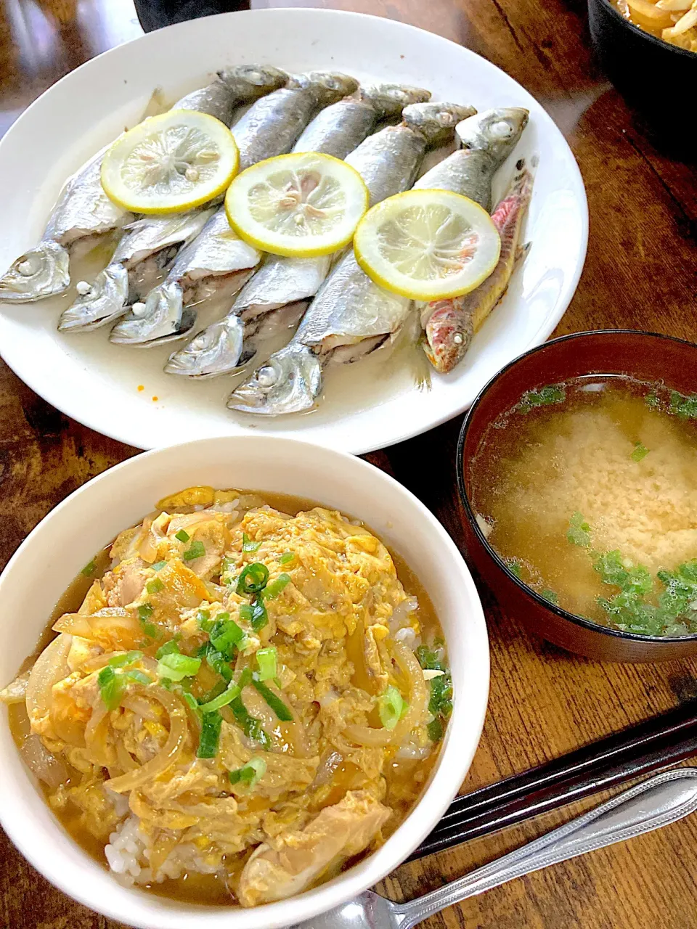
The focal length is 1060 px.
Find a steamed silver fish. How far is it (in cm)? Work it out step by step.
Position in the image: (342, 304)
Endpoints: (278, 412), (459, 106)
Span in pixels = sqrt((459 - 278)^2 + (412 - 106)^2) = 356 px
Physical span: about 14.6 cm
Depth = focal length * physical span / span in pixels = 1060 * 14.6 / 356 = 43.5 cm
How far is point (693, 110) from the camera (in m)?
0.44
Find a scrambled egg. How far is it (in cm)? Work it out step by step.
Position in the image: (272, 726)
Endpoints: (228, 491), (246, 904)
Span in pixels = sqrt((246 - 228)^2 + (904 - 491)^2) = 413 px
Physical span: about 11.0 cm
Depth = focal length * physical span / span in pixels = 1060 * 11.0 / 413 = 28.2 cm
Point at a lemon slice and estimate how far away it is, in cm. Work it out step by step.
Position in the image: (428, 245)
Endpoints: (353, 242), (500, 247)
Span in pixels = sqrt((500 - 353)^2 + (247 - 242)^2) = 147 px
Physical span: about 6.1 cm
Depth = focal length * physical span / span in pixels = 1060 * 6.1 / 147 = 44.0 cm
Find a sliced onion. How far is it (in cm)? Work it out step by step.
Position in the image: (165, 752)
Endpoints: (125, 792), (181, 703)
Span in pixels = sqrt((181 - 125)^2 + (792 - 703)^2) = 105 px
Physical span: about 2.7 cm
Depth = focal length * physical span / span in pixels = 1060 * 2.7 / 105 = 27.3 cm
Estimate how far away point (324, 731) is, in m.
0.28
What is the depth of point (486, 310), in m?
0.43
